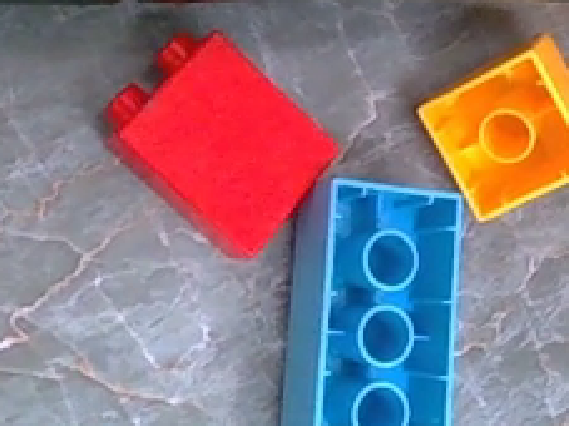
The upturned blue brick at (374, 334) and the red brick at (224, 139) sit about 5.3 centimeters from each other.
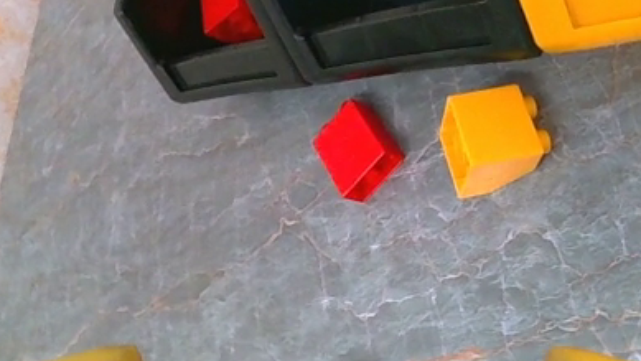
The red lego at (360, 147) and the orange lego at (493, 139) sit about 7.6 centimeters from each other.
